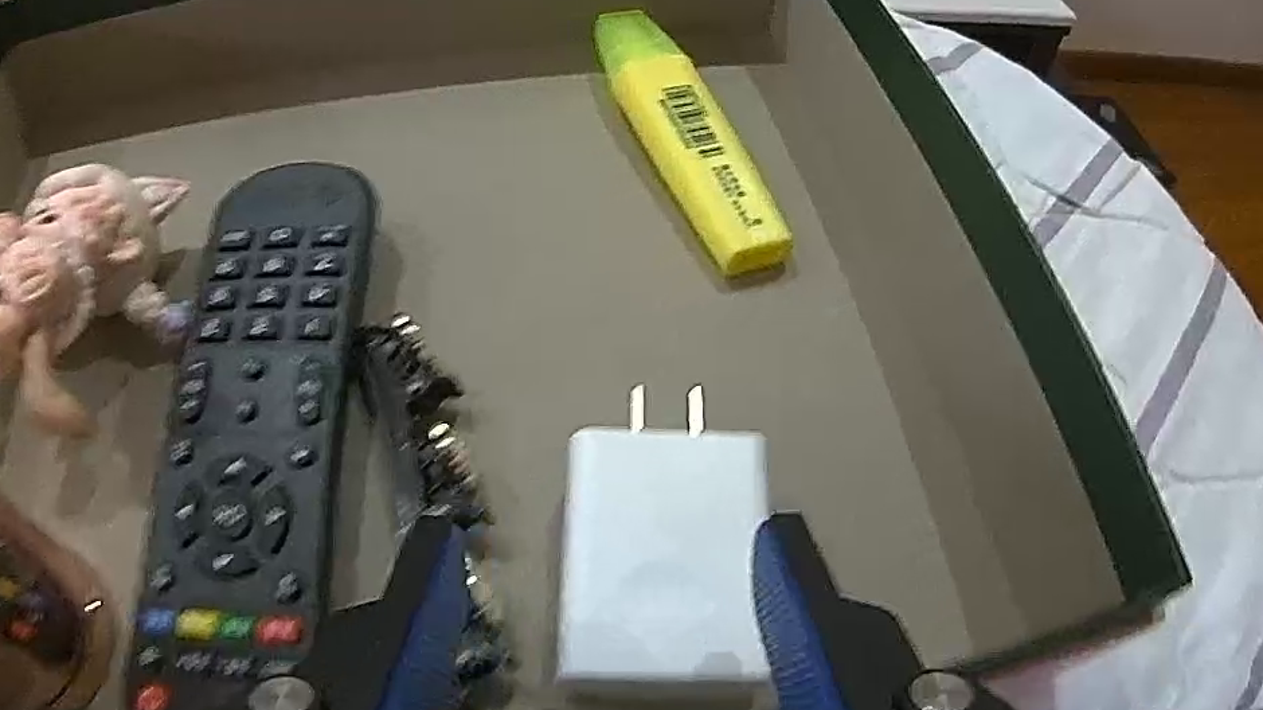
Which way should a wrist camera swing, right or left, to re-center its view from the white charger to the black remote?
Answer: left
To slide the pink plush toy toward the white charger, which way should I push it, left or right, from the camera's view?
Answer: right
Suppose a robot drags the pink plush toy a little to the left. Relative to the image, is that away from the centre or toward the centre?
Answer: away from the centre
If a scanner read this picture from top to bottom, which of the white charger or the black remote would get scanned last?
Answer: the white charger
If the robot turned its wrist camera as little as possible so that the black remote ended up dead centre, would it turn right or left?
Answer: left
